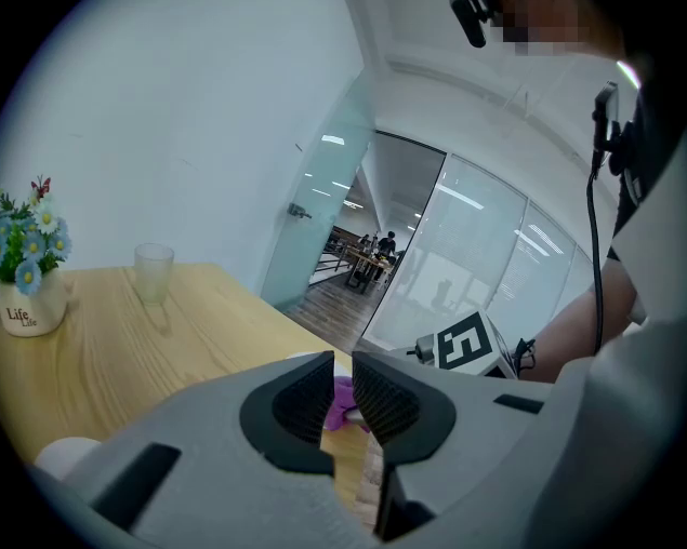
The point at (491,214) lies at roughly 1.4 m from the camera.
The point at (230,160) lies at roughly 0.6 m from the camera.
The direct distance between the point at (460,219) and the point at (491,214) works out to 0.4 m.
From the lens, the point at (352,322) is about 2.1 m away.
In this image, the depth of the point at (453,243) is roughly 1.5 m.
